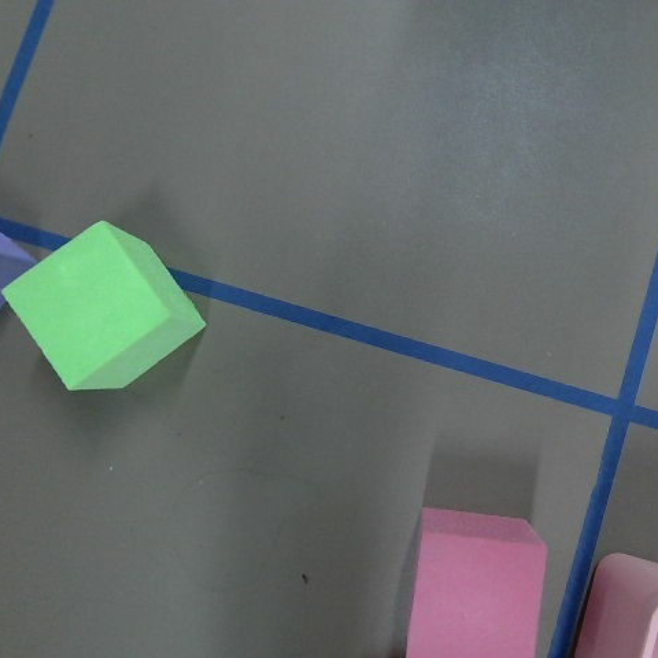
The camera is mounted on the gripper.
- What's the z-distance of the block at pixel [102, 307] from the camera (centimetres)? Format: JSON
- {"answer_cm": 30.8}
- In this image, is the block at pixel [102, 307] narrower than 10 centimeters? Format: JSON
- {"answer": true}
